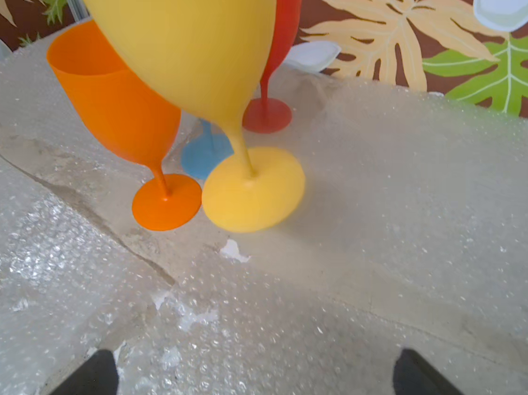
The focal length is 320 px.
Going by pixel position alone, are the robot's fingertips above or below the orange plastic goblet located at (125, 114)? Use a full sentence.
In the picture, the robot's fingertips are below the orange plastic goblet located at (125, 114).
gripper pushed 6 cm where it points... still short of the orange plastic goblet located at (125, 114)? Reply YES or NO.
YES
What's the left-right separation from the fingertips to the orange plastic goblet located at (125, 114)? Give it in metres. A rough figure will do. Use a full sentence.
Lining my fingers up with the orange plastic goblet located at (125, 114) takes a sideways move of 0.09 m to the left.
